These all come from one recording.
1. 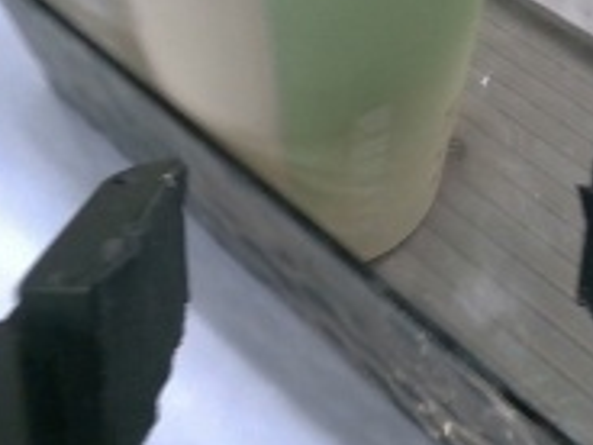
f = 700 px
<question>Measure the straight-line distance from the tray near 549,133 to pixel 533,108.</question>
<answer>1.1 centimeters.</answer>
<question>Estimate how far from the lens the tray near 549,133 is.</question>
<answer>23.0 centimeters.</answer>
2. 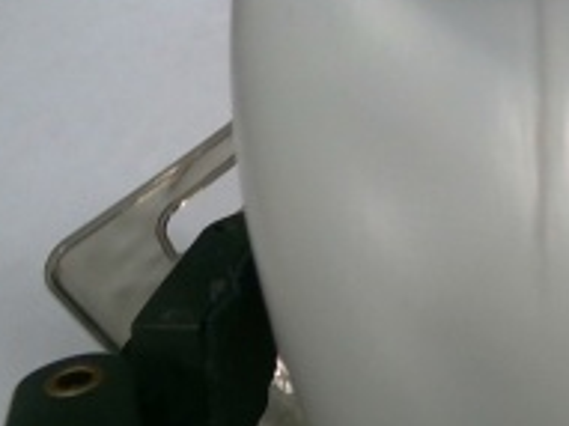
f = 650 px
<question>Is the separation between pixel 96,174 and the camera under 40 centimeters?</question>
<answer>Yes.</answer>
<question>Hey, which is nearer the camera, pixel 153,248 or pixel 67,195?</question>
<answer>Pixel 153,248.</answer>
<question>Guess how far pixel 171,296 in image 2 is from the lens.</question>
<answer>7.9 centimeters.</answer>
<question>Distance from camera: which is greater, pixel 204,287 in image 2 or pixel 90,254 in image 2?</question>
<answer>Pixel 90,254 in image 2.</answer>
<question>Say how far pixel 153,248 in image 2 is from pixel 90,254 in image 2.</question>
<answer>1.8 centimeters.</answer>
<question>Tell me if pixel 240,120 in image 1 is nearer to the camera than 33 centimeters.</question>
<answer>Yes.</answer>
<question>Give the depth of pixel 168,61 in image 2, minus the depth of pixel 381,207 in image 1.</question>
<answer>17.6 centimeters.</answer>
